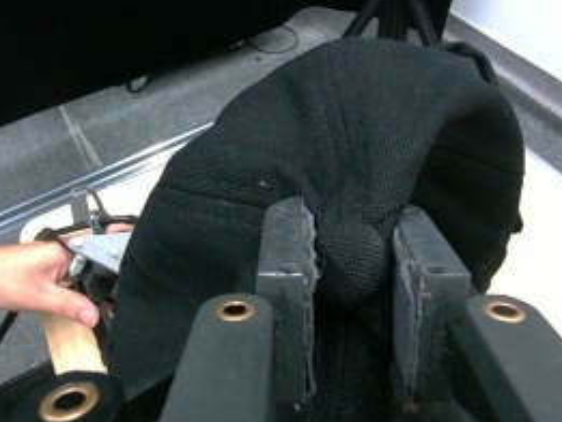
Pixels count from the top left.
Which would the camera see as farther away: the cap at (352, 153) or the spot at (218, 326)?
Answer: The cap at (352, 153).
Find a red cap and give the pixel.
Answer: Not found.
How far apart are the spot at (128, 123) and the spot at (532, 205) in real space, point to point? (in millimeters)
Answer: 1368 millimeters.
